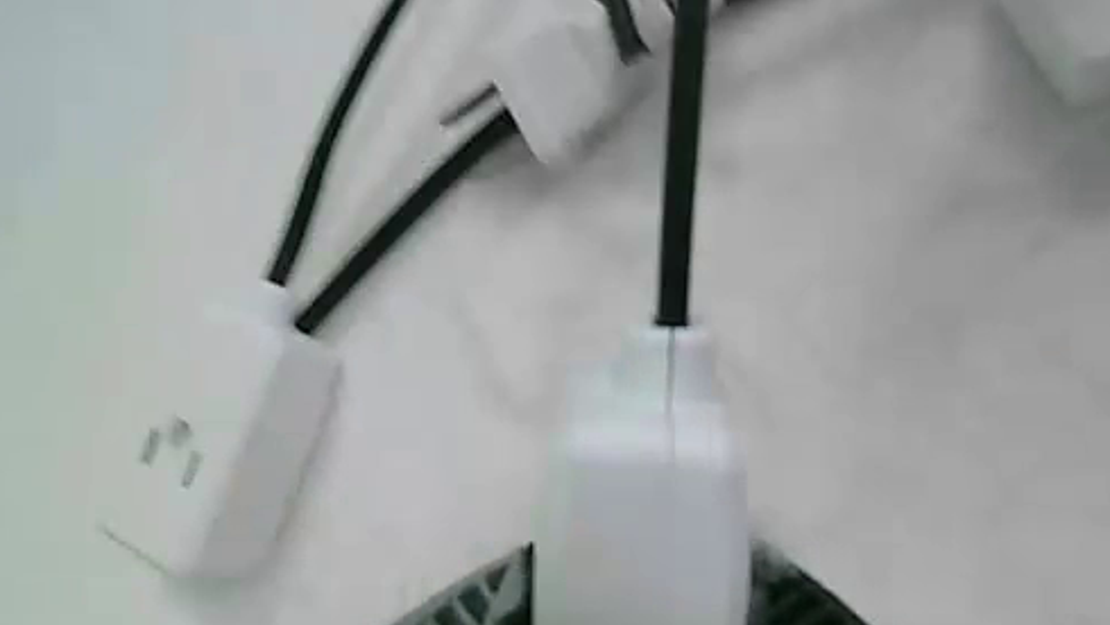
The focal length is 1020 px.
The real-world length of the white plug near (211,463) comes to approximately 57 mm.
In camera coordinates, the white plug near (211,463) has a depth of 185 mm.
The distance from the camera to the white corded block near (639,567) is 109 mm.
